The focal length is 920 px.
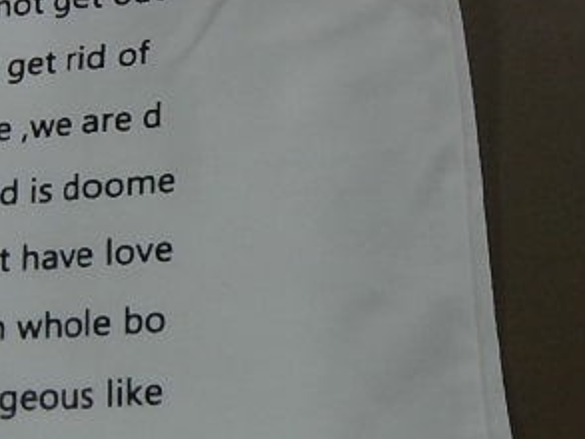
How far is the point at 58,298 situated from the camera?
0.32 meters

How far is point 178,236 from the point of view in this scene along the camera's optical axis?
310mm

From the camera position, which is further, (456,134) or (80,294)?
(80,294)

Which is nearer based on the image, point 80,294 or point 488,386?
point 488,386

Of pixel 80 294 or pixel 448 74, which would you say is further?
pixel 80 294

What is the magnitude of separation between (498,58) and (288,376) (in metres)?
0.12

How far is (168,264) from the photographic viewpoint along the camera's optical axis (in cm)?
31.0

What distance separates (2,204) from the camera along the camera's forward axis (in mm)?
327

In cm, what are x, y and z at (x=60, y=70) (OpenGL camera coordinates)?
(-8.0, 5.2, -32.6)

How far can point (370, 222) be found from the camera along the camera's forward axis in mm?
294

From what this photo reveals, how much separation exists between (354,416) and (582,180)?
0.331 feet

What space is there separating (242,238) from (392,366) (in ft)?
0.21

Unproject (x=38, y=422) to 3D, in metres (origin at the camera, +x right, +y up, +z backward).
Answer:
(-0.081, -0.065, -0.315)

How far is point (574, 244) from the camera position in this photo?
27.9 cm

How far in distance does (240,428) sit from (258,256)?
5.3 centimetres

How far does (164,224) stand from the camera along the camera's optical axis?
31.2cm

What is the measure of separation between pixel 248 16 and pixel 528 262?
0.406 ft

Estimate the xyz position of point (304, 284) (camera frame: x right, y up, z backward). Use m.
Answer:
(0.004, -0.020, -0.298)

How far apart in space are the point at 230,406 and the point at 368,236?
0.224ft

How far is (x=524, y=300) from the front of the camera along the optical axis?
0.28 m

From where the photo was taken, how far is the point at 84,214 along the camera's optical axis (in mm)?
319
